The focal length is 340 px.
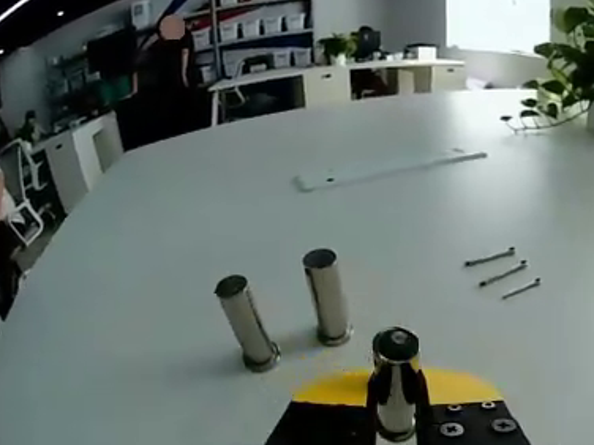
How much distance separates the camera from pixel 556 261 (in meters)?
0.225

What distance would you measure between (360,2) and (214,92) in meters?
3.384

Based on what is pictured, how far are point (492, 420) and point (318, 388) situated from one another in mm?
51

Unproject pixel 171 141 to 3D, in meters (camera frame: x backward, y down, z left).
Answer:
(-0.885, -0.222, 0.366)

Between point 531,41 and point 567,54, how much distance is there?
268.9 cm

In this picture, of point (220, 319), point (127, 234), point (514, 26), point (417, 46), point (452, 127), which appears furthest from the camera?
point (417, 46)

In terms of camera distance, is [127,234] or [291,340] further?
[127,234]

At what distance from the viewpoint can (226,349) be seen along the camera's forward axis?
8.86 inches

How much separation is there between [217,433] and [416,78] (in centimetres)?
346.2

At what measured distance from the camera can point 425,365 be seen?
18.1 cm

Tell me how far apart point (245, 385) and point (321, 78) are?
109.28 inches

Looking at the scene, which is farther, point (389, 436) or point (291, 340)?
point (291, 340)

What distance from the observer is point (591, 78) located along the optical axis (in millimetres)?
443

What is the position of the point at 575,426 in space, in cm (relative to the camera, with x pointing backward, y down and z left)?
(-10.8, 11.6, -14.1)

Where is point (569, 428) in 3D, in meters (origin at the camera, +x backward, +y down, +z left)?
(-0.110, 0.116, -0.137)

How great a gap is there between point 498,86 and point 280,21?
127.62 inches

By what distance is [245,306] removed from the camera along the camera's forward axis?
0.184 meters

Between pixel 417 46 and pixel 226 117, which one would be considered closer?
pixel 417 46

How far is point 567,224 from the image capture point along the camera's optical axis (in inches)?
10.40

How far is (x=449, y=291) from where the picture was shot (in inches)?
9.06

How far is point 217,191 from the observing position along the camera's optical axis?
0.485m

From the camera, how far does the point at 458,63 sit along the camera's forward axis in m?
2.697

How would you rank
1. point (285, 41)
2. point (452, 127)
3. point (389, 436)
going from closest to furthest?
point (389, 436) < point (452, 127) < point (285, 41)
